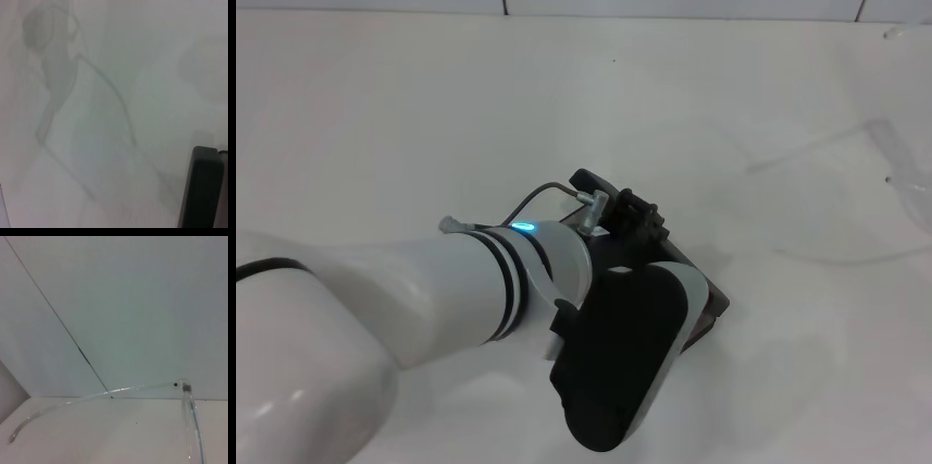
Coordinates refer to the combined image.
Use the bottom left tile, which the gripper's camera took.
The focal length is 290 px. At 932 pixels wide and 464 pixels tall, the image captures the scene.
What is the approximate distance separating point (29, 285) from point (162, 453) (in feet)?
1.357

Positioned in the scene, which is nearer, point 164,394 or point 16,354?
point 164,394

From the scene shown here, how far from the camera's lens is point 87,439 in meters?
0.607

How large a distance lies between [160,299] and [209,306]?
0.075 metres

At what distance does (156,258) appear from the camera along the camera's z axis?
15.76 inches

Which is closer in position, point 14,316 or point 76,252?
point 76,252

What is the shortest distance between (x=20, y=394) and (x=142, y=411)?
537mm

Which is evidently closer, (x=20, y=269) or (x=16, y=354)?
(x=20, y=269)

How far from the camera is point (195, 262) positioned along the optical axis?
373 millimetres

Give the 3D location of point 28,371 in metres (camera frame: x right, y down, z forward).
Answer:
(-0.251, 0.062, 0.862)

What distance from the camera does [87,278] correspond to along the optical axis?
49.8 cm

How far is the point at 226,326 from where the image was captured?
1.334 feet

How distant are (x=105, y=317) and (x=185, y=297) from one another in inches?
6.70

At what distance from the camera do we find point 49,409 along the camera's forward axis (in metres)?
0.827

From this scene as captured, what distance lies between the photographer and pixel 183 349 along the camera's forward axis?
477 mm

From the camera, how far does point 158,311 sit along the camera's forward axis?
0.456m

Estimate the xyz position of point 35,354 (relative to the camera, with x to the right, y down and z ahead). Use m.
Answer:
(-0.206, 0.012, 0.773)
